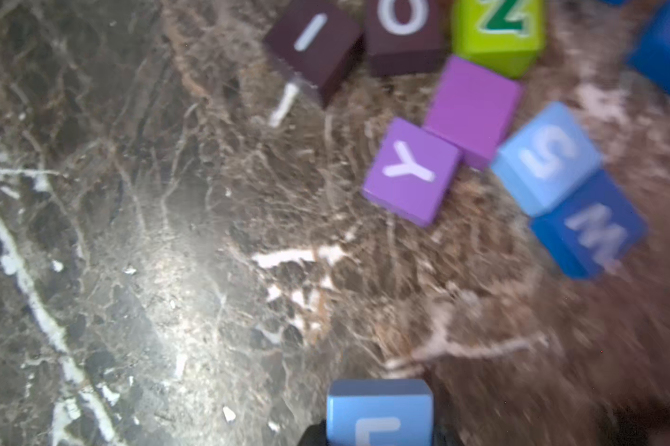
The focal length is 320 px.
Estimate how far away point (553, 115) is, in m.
0.12
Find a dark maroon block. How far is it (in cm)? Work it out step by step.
Location: (405, 40)
Edge pixels: (365, 26), (440, 19)
Apparent size = √((440 − 365)² + (26 − 19)²) = 75 px
Real size ≈ 2.9 cm
Depth = focal length × real size / apparent size = 320 × 2.9 / 75 = 12.4 cm
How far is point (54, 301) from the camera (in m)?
0.14
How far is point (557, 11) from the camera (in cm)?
13.9
